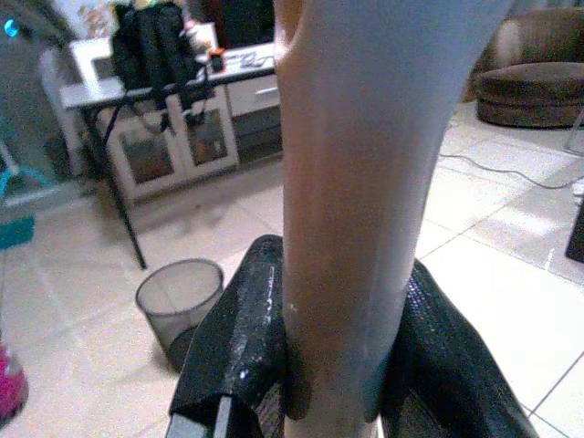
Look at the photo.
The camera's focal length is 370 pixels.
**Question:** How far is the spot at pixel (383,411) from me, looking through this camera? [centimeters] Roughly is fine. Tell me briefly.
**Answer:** Maybe 7 cm.

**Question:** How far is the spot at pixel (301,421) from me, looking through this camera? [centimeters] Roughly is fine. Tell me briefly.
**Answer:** Maybe 7 cm.

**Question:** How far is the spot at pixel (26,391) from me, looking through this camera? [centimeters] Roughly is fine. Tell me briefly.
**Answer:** Maybe 100 cm.

